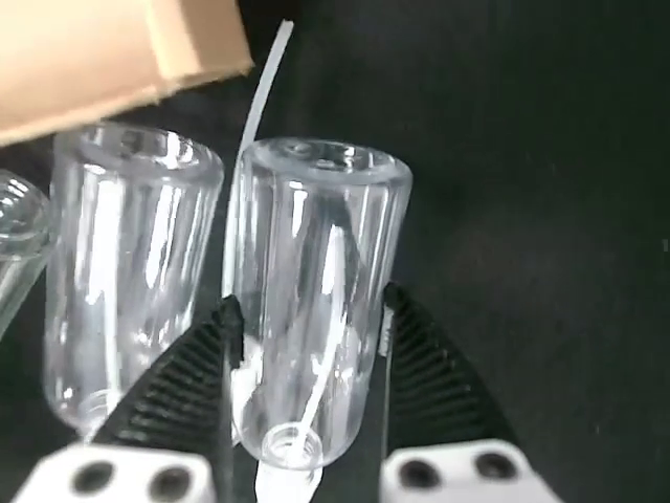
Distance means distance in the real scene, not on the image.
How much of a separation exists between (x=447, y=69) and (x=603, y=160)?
53mm

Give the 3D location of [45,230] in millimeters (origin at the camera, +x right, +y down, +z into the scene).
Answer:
(-87, -5, 146)

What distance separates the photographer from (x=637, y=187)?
0.140 m

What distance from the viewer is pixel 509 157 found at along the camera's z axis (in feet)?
0.457

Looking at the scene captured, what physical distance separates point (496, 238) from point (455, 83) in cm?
4.9

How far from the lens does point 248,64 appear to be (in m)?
0.123

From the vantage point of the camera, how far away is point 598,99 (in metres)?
0.131

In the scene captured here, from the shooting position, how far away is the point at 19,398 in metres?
0.194

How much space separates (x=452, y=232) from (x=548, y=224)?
0.029 m

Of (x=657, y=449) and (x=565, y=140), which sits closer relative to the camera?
(x=565, y=140)

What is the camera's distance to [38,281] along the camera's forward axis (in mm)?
170

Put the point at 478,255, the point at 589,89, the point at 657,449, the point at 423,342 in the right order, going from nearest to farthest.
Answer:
the point at 423,342 → the point at 589,89 → the point at 478,255 → the point at 657,449

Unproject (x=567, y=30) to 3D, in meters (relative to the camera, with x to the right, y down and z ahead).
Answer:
(0.063, -0.057, 0.126)

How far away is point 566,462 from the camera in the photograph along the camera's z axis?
7.20 inches

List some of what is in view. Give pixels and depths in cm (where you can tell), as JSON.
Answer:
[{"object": "tabletop", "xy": [544, 210], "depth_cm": 14.5}, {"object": "bottle", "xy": [319, 210]}, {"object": "box", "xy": [116, 53]}]

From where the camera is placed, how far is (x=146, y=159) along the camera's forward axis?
13.7cm

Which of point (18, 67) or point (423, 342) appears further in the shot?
point (18, 67)

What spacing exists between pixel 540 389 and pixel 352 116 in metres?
0.117
